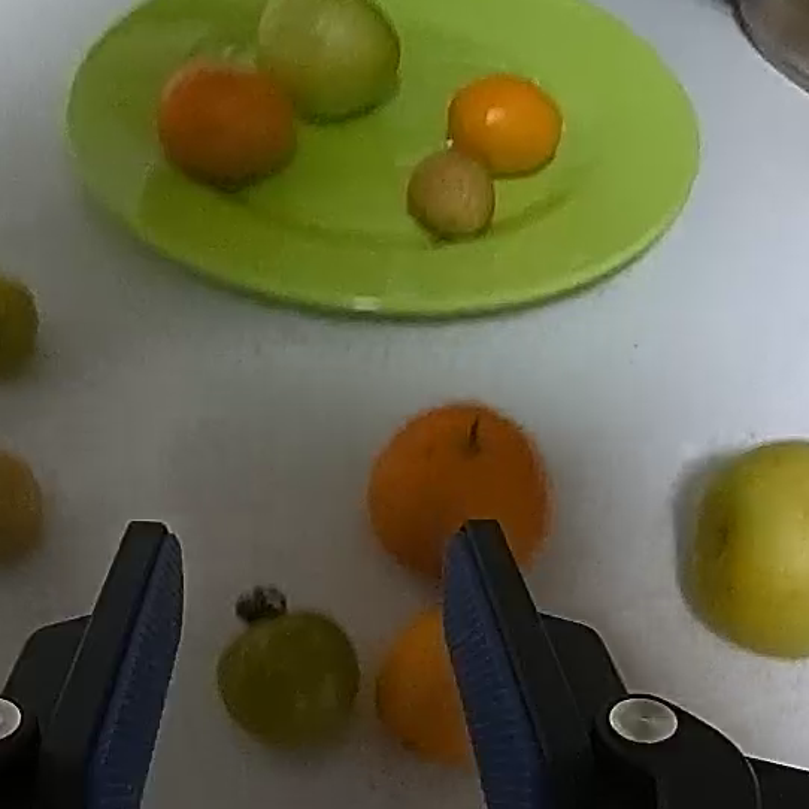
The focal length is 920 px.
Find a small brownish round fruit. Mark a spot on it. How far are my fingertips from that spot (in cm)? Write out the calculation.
Where the fingertips would meet: pixel (320, 549), depth ≈ 12.9 cm
Small brownish round fruit: pixel (451, 191), depth ≈ 26.5 cm
Ahead = object depth - fingertip depth = 26.5 - 12.9 = 13.6 cm
Right of the fingertips ≈ 3.9 cm
Down from the fingertips ≈ -6.7 cm
Straight-line distance = sqrt(ahead^2 + right^2 + down^2) = sqrt(13.6^2 + 3.9^2 + (-6.7)^2) = 15.7 cm
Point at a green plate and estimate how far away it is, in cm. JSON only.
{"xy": [327, 232], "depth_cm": 27.8}
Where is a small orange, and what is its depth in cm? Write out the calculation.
Pixel: (502, 117)
Edge pixels: (459, 89), (552, 156)
Apparent span = sqrt((552 - 459)^2 + (156 - 89)^2) = 115 px
Real span ≈ 3.7 cm
Depth = focal length * real span / apparent span = 920 * 3.7 / 115 = 29.6 cm
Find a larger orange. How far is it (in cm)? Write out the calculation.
Pixel: (227, 124)
Edge pixels: (161, 92), (291, 157)
Apparent span = sqrt((291 - 161)^2 + (157 - 92)^2) = 145 px
Real span ≈ 4.5 cm
Depth = focal length * real span / apparent span = 920 * 4.5 / 145 = 28.6 cm
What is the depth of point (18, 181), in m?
0.307
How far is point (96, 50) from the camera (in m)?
0.329
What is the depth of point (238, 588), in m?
0.202
